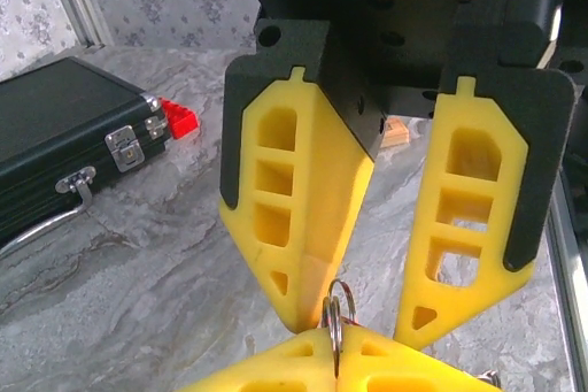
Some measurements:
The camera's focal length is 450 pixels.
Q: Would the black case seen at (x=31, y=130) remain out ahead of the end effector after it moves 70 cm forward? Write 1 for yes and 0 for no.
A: 0
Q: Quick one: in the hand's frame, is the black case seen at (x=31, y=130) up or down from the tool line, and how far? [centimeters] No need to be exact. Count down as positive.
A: 6
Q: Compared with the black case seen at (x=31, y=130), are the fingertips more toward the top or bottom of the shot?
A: bottom
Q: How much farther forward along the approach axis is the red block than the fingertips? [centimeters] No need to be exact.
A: 41
